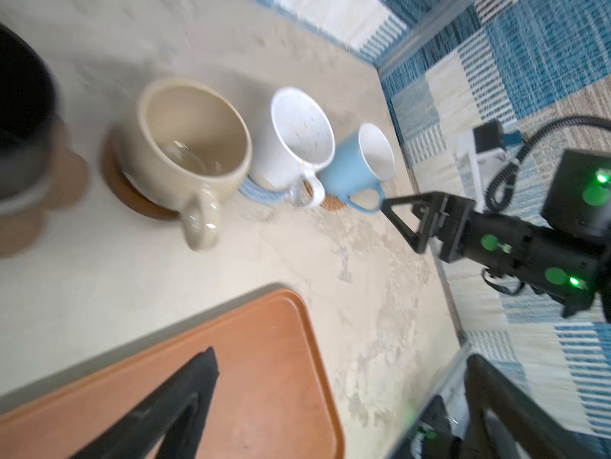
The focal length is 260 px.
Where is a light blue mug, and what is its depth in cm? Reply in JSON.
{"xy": [362, 165], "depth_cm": 34.9}
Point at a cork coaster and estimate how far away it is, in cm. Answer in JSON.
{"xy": [128, 195], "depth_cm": 23.9}
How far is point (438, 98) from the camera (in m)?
0.653
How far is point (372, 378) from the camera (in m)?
0.399
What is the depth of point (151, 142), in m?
0.186
